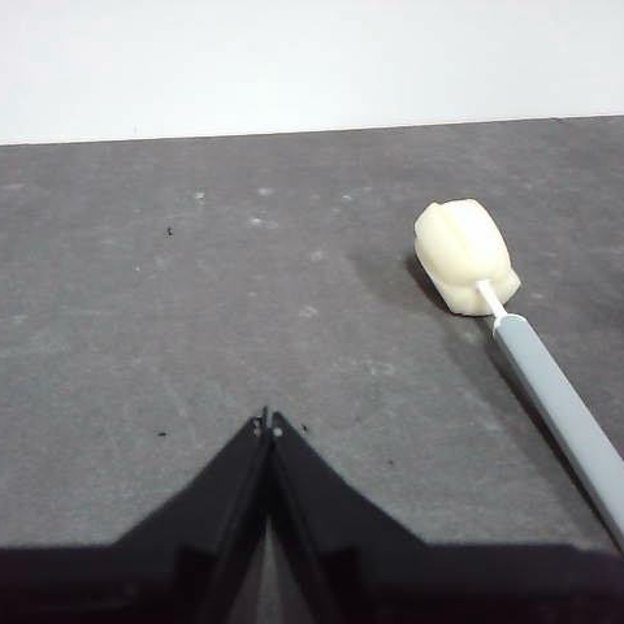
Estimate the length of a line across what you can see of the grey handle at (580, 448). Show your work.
Actual span ≈ 1.9 cm
Edges: (568, 457), (603, 433)
Span in pixels = √((603 - 568)² + (457 - 433)²) = 42 px
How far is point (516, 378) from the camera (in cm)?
33.1
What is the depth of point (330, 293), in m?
0.411
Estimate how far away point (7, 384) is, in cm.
32.7
